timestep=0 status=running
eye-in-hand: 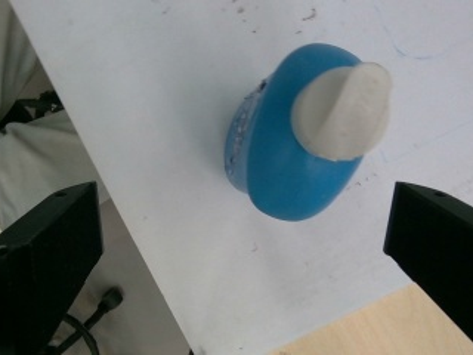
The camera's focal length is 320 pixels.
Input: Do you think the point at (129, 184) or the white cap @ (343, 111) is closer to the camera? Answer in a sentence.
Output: Between the point at (129, 184) and the white cap @ (343, 111), the one more in the foreground is the white cap @ (343, 111).
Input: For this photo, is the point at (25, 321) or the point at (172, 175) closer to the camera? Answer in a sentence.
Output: Comparing the point at (25, 321) and the point at (172, 175), the smaller distance from the camera belongs to the point at (25, 321).
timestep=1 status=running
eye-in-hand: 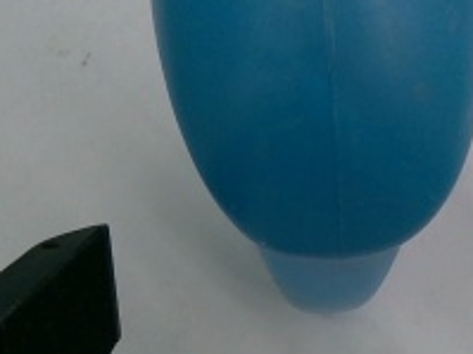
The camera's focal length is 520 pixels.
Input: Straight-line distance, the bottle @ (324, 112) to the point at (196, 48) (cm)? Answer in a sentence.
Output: The estimated distance from the point at (196, 48) to the bottle @ (324, 112) is 2.1 cm.
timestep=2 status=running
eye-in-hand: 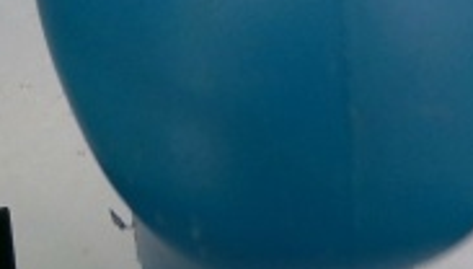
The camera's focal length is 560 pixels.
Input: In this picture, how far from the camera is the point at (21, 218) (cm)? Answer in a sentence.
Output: In this image, the depth of the point at (21, 218) is roughly 22.5 cm.
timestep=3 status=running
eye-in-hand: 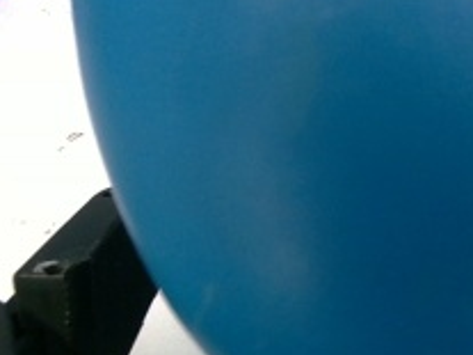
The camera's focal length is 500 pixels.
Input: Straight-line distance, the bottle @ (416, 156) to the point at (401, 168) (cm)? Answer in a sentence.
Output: The distance separating the bottle @ (416, 156) and the point at (401, 168) is roughly 0.2 cm.
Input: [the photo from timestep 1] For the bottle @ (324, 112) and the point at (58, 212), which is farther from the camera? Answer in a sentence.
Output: Checking the bottle @ (324, 112) against the point at (58, 212), the farther from the camera turns out to be the point at (58, 212).
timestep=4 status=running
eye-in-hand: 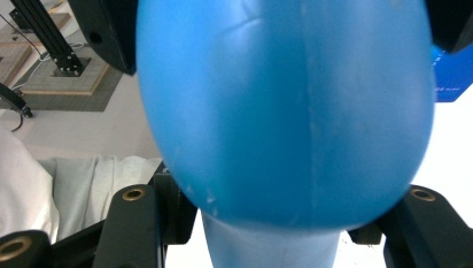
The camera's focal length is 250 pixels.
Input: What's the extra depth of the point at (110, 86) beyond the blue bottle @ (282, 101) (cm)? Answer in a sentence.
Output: In this image, the point at (110, 86) is behind the blue bottle @ (282, 101) by roughly 130.7 cm.
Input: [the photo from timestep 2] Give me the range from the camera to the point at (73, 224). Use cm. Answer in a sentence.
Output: From the lens, the point at (73, 224) is about 22.2 cm away.
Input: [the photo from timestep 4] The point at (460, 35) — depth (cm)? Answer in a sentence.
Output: The point at (460, 35) appears at a camera distance of 6.9 cm.
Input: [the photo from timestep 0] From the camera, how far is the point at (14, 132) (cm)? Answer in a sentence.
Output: The distance from the camera to the point at (14, 132) is 43.2 cm.
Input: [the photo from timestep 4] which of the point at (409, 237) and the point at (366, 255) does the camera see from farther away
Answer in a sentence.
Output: Seen from the camera, of the point at (409, 237) and the point at (366, 255) the further one is the point at (366, 255).
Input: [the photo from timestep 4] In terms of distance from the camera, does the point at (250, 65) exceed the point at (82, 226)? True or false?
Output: false
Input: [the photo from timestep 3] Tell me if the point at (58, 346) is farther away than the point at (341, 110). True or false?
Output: true
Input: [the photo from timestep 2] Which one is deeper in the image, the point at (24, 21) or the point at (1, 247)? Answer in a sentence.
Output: In terms of distance to the camera, between the point at (1, 247) and the point at (24, 21) the larger belongs to the point at (24, 21).
